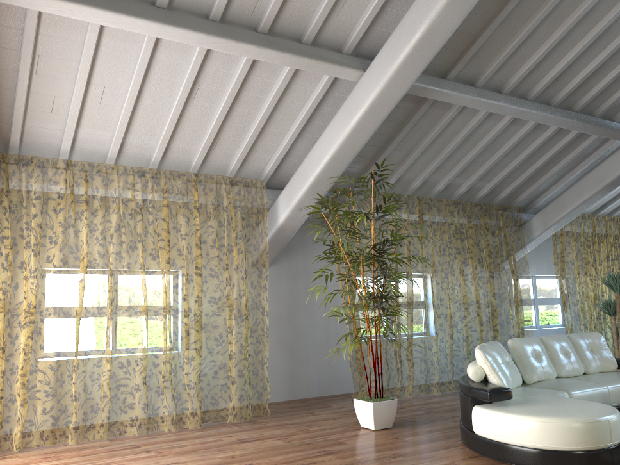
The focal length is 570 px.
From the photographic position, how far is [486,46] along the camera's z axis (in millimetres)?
5662

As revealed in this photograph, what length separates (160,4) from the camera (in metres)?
4.26

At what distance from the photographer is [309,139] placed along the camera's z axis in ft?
20.3

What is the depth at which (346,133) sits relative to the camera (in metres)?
5.34

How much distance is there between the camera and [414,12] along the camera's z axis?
4.57 meters

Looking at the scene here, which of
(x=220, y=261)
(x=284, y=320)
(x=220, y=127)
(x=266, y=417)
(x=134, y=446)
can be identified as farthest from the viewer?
(x=220, y=261)

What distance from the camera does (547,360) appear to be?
550cm

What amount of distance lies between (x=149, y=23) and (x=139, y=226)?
854 centimetres

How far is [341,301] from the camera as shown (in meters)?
7.73

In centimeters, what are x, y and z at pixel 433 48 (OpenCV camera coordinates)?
(102, -151, 468)

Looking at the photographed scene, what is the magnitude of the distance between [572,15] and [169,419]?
939cm

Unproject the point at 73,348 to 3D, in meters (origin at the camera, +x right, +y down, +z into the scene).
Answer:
(-4.93, 2.42, 11.80)

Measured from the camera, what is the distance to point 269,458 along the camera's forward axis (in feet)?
14.3

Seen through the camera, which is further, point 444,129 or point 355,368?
point 355,368

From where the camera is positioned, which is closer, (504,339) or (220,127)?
(220,127)

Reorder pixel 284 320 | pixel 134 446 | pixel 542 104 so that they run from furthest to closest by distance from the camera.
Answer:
pixel 284 320 > pixel 542 104 > pixel 134 446

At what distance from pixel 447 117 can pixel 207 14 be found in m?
3.04

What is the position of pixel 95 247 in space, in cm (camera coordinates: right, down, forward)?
(-461, 32, 1218)

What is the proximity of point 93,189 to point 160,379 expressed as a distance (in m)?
4.22

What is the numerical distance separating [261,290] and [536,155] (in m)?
5.98

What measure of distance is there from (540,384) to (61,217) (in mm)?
10493

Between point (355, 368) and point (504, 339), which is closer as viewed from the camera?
point (355, 368)

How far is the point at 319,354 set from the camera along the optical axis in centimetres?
744
